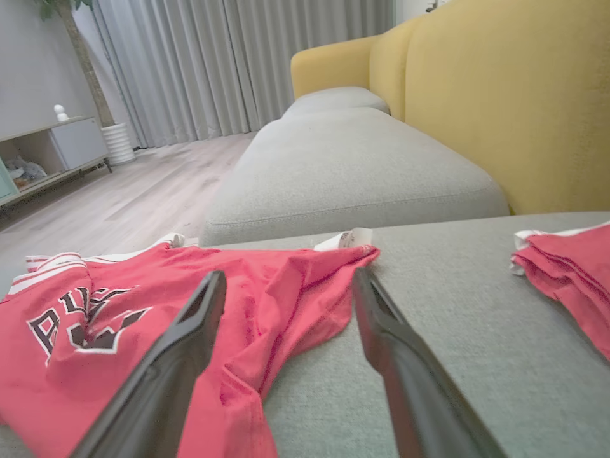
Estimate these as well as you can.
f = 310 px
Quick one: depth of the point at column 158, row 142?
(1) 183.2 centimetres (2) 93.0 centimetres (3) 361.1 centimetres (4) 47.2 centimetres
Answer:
(3) 361.1 centimetres
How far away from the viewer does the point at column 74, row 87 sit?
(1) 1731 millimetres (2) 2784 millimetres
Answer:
(2) 2784 millimetres
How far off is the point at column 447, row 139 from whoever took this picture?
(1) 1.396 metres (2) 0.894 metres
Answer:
(2) 0.894 metres
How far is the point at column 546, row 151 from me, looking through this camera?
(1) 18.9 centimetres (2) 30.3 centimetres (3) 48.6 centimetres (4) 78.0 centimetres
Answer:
(3) 48.6 centimetres
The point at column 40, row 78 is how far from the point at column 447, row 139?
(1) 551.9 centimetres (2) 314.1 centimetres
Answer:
(2) 314.1 centimetres
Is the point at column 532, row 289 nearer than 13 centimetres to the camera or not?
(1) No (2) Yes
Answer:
(1) No
